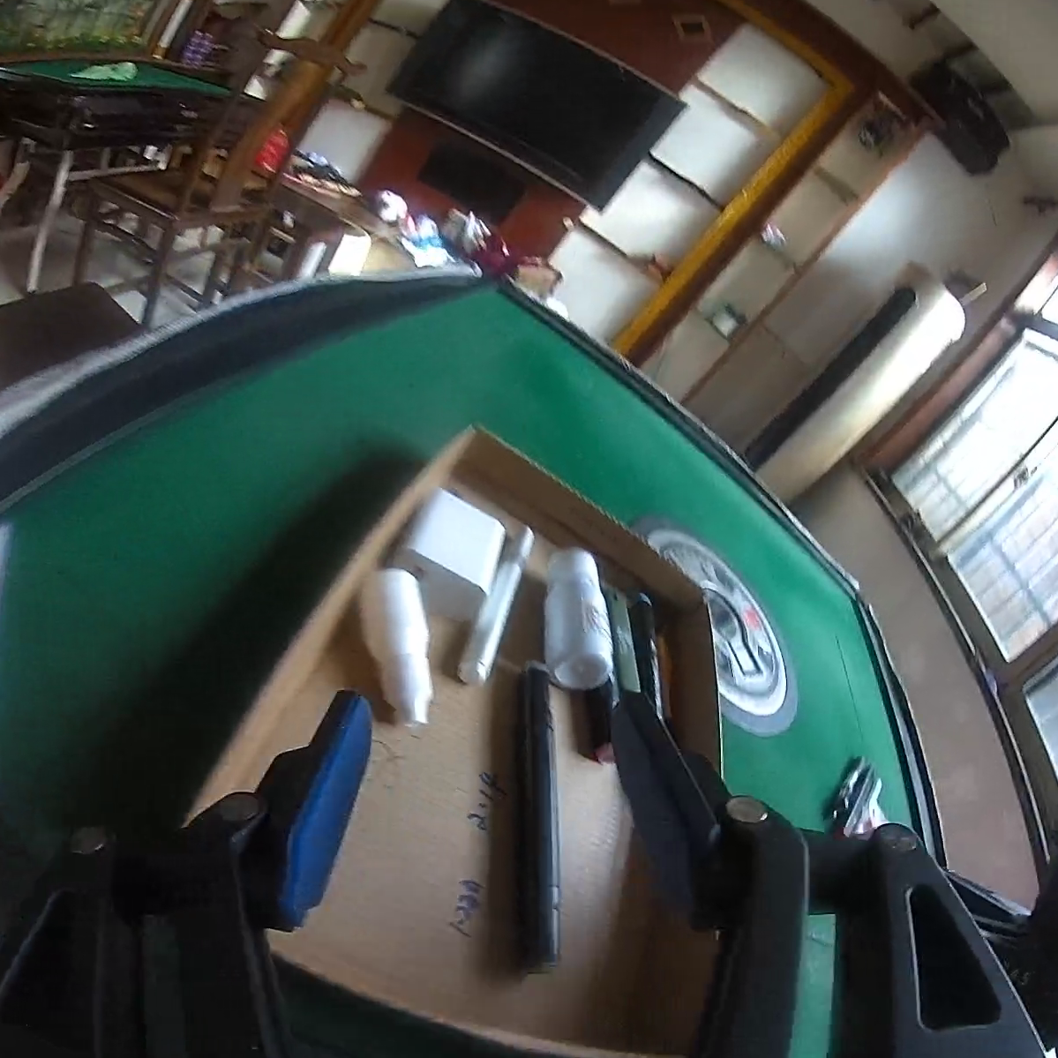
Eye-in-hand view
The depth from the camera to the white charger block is 257 millimeters.
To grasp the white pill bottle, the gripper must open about 33 millimeters.
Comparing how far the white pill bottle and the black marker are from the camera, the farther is the white pill bottle.
